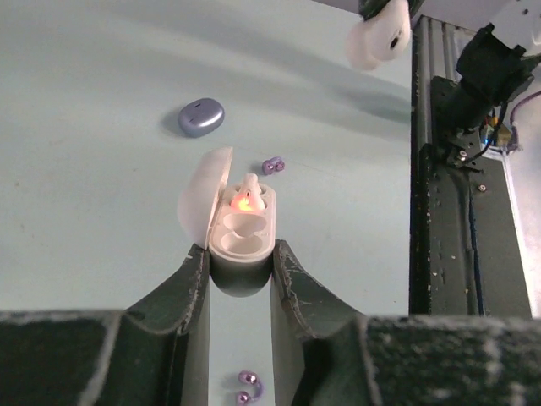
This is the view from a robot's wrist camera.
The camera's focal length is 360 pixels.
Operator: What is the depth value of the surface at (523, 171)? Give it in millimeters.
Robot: It's about 560 mm away.
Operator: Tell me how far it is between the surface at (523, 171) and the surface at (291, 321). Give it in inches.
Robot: About 24.2 in, straight-line.
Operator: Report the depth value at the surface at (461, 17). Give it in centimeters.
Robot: Around 76.1 cm.
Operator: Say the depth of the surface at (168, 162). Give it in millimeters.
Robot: I'd say 446 mm.
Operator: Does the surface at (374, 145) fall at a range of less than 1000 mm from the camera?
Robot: Yes.
